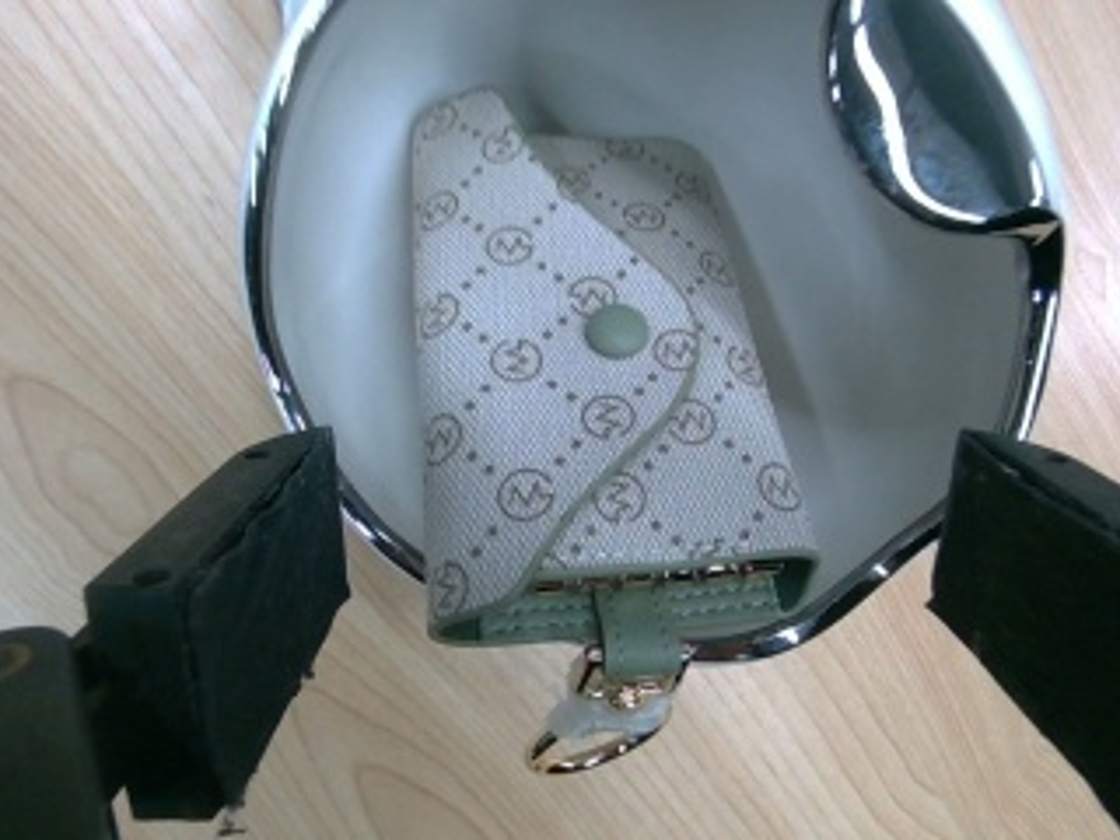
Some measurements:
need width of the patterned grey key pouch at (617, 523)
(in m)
About 0.059 meters, judging by the image.

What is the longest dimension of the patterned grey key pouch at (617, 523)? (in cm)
About 12.2 centimeters.

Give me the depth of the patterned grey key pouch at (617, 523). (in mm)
Around 118 millimeters.

